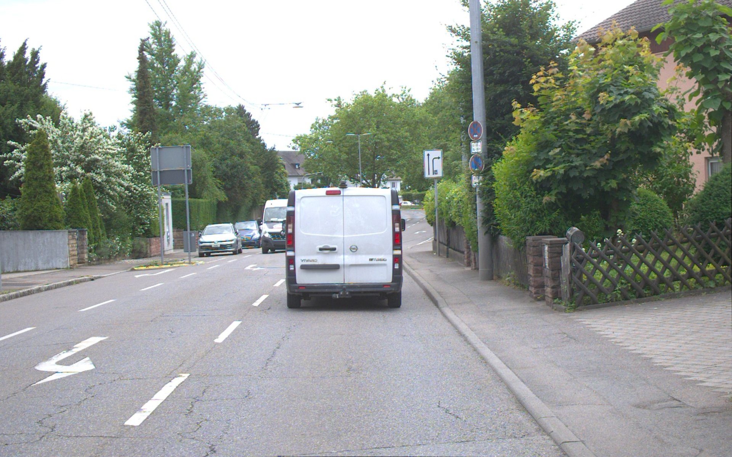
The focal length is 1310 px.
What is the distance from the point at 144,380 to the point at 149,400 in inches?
57.4

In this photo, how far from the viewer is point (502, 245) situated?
85.9 ft

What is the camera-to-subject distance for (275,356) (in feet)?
46.0

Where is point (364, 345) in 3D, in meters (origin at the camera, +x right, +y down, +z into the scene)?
(0.01, 1.41, 15.17)

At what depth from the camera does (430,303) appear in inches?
871

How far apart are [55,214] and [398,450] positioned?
35.5 m

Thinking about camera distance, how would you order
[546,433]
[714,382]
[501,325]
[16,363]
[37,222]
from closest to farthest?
1. [546,433]
2. [714,382]
3. [16,363]
4. [501,325]
5. [37,222]

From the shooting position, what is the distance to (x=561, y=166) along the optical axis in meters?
21.1

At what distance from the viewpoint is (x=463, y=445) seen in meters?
8.64

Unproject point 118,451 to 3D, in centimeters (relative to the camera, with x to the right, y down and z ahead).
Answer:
(-158, 147, 846)

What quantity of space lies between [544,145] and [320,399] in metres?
12.2

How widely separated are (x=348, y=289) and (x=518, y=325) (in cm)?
344

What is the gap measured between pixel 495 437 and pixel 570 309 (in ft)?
30.5

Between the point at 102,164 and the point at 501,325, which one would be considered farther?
the point at 102,164

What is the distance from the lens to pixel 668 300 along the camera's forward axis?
17.5 metres

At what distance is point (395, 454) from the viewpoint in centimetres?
833

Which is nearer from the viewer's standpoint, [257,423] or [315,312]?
[257,423]

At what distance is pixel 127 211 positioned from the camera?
164 ft

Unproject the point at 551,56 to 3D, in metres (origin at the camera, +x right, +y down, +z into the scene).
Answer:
(3.69, -3.25, 25.60)

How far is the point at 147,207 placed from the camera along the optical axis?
53.7 meters

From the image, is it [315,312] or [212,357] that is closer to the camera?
[212,357]

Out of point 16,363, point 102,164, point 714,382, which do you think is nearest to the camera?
point 714,382

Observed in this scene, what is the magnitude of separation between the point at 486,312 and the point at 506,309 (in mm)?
417
